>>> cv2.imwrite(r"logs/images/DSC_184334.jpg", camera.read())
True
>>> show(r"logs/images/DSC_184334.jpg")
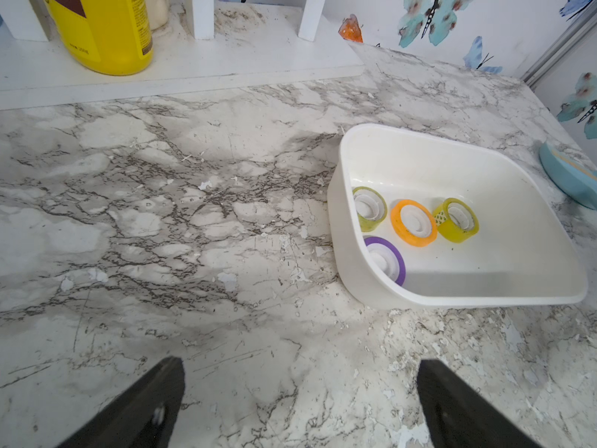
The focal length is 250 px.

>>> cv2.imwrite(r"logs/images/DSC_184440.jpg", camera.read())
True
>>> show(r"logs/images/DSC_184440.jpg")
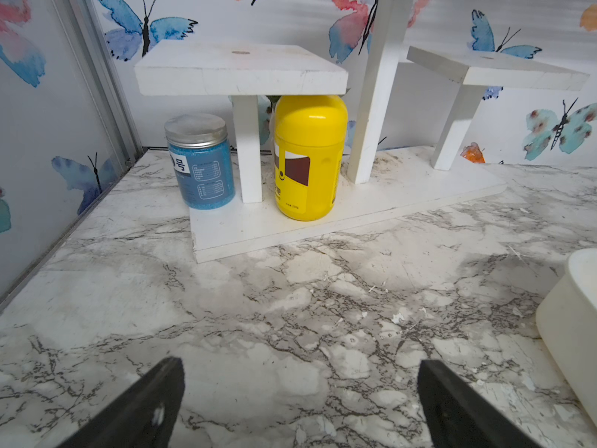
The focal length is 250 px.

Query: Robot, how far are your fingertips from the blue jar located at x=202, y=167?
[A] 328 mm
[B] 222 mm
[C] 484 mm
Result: [B] 222 mm
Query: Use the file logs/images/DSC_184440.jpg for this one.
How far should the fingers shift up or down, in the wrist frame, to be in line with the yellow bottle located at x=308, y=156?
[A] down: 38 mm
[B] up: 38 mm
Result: [B] up: 38 mm
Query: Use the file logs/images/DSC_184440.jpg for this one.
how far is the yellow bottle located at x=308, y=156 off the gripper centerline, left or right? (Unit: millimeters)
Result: Right: 8 mm
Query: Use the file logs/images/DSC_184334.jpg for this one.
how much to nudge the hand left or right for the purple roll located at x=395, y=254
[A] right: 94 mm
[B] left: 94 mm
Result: [A] right: 94 mm
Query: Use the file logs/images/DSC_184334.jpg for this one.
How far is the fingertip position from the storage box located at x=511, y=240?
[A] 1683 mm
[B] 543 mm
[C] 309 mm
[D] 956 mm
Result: [C] 309 mm
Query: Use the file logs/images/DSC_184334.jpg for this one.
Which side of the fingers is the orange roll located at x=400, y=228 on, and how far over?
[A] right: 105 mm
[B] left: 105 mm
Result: [A] right: 105 mm
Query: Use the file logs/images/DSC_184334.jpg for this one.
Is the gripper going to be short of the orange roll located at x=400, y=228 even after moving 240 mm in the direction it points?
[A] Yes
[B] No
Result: [B] No
